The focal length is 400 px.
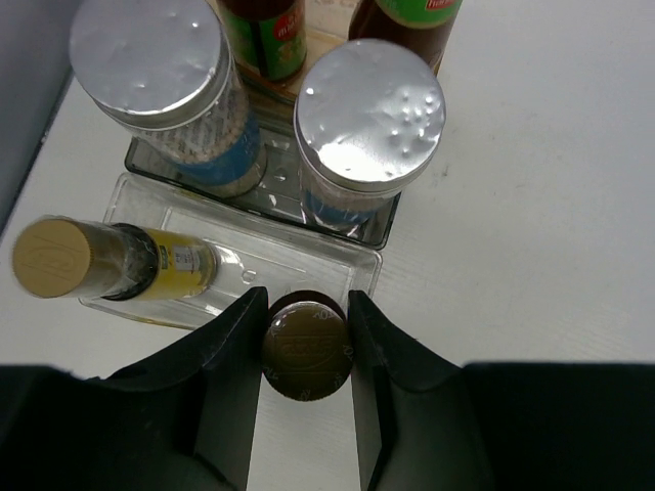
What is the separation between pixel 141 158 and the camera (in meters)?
0.23

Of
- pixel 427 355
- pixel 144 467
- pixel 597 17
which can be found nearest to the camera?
pixel 144 467

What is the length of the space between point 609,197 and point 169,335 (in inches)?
13.81

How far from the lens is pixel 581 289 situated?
0.30m

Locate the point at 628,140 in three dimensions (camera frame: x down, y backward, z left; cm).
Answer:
(-8.8, -31.3, -24.2)

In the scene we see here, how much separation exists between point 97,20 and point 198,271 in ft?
0.46

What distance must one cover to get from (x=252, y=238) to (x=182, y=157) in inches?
4.38

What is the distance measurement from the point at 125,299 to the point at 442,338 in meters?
0.22

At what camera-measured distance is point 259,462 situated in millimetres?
284

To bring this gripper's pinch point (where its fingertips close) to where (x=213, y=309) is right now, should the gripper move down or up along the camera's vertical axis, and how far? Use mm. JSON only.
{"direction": "down", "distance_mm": 25}

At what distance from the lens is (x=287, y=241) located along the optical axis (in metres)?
0.29

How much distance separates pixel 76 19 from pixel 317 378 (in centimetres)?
15.5

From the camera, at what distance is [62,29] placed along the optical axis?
1.051 feet

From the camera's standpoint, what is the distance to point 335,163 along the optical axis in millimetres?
146

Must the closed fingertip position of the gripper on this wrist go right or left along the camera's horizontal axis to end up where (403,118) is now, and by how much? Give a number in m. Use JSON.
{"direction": "right", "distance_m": 0.035}

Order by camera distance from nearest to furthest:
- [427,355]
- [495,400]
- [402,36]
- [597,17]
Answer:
1. [495,400]
2. [427,355]
3. [402,36]
4. [597,17]

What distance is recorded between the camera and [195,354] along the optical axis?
85 mm

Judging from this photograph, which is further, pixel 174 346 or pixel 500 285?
pixel 500 285

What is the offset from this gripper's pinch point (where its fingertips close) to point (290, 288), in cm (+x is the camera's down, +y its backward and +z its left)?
(1.0, -14.4, 1.9)

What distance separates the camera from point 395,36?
0.601 feet

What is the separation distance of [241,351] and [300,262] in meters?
0.19

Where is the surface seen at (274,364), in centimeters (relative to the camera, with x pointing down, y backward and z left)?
(3.3, -11.6, 1.4)

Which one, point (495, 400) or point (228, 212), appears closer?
point (495, 400)

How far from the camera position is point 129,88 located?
0.472 feet

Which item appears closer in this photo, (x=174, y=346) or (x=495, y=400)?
(x=495, y=400)

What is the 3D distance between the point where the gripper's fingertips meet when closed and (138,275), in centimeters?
7.9

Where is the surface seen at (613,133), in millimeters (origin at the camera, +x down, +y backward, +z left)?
(-94, -313, -230)
